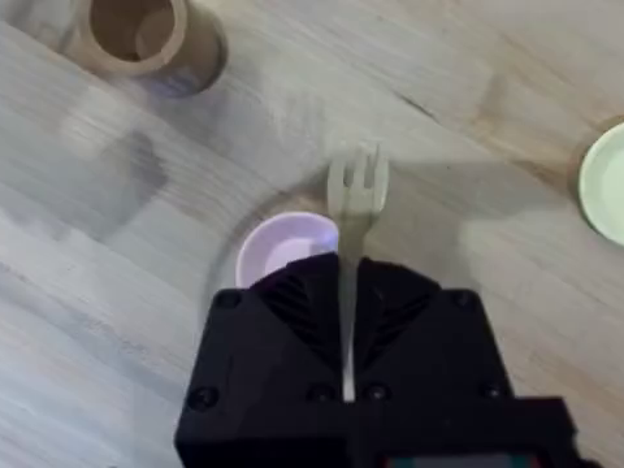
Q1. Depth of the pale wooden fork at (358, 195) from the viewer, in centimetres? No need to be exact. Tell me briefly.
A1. Depth: 20 cm.

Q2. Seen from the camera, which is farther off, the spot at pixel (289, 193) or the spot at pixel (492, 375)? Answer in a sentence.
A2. The spot at pixel (289, 193), it's more distant.

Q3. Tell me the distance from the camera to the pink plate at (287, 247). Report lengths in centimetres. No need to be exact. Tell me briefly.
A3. 30 cm or so.

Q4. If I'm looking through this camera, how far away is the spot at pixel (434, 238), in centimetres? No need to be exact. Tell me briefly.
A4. 30 cm from the camera.

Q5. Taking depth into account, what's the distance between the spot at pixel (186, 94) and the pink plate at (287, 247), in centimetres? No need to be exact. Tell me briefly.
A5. ~11 cm

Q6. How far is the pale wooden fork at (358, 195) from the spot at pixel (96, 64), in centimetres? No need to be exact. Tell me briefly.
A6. Best guess: 21 cm.

